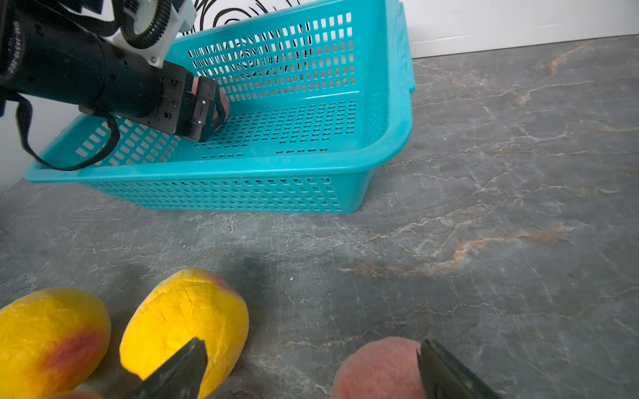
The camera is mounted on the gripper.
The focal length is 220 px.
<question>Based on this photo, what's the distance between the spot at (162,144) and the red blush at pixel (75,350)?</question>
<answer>Best guess: 24.0 cm.</answer>
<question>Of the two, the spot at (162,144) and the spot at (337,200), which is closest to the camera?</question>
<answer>The spot at (337,200) is in front.</answer>
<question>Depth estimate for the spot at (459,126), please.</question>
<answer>Approximately 25.3 cm.</answer>
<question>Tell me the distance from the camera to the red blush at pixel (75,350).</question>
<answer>Looks like 17.2 cm.</answer>
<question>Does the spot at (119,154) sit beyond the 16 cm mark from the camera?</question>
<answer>Yes</answer>
